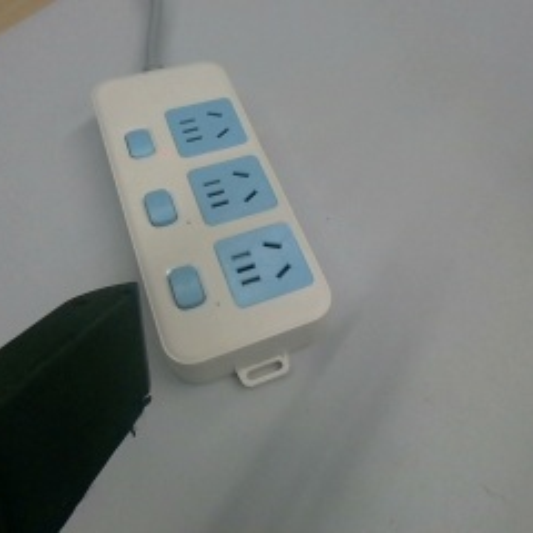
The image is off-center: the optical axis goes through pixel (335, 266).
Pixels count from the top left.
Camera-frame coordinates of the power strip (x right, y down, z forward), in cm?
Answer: (-4.1, 0.8, 20.0)
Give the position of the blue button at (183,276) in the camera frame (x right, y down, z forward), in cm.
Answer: (-6.2, 0.4, 19.8)
